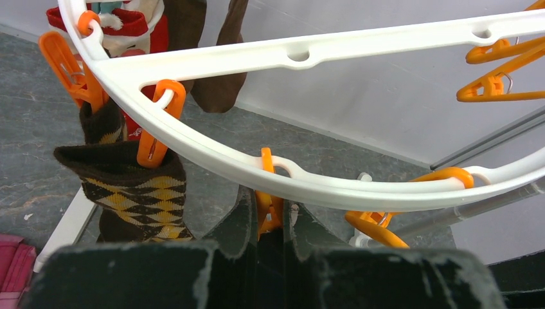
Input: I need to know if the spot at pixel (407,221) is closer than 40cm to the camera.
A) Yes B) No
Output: B) No
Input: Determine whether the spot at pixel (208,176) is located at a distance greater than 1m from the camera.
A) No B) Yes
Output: A) No
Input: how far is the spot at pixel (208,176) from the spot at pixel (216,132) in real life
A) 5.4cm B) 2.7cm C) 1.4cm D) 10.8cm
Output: D) 10.8cm
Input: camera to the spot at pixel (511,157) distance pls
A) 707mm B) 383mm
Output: A) 707mm
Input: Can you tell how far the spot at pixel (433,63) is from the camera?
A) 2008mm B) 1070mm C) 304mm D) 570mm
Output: D) 570mm
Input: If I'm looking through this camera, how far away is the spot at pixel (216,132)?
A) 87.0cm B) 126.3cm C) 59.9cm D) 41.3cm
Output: C) 59.9cm
